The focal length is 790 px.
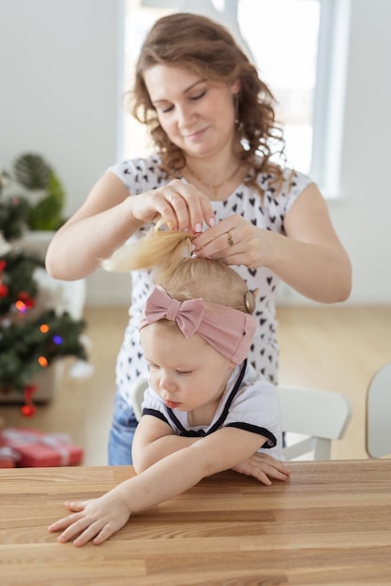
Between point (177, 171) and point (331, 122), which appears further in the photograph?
point (331, 122)

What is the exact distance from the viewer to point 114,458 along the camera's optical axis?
1.81 m

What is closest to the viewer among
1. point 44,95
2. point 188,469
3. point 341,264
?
point 188,469

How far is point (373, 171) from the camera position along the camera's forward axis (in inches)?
239

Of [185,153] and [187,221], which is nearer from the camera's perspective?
[187,221]

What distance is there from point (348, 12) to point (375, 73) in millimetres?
484

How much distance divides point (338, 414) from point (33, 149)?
14.4 ft

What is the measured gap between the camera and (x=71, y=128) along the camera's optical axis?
565 cm

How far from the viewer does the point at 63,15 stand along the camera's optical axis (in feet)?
18.0

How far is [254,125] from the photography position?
1850 mm

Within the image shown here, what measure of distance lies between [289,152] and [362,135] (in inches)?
22.8

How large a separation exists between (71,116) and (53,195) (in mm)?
912

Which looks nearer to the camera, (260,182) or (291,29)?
(260,182)

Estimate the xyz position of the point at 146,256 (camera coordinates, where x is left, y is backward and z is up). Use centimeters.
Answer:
(7, -116, 5)

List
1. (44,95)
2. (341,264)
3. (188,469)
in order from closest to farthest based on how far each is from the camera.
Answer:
(188,469) → (341,264) → (44,95)

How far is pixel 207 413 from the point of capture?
1291 millimetres

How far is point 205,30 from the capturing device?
169 centimetres

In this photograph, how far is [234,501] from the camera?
3.87 feet

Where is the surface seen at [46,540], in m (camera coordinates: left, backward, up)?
(0.20, -1.05, -0.33)

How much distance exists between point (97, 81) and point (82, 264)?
4.27 m

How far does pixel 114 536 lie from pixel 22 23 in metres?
5.03

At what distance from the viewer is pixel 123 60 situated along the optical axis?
5.69 metres

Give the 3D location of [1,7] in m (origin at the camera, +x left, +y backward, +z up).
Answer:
(1.33, -5.42, 1.96)
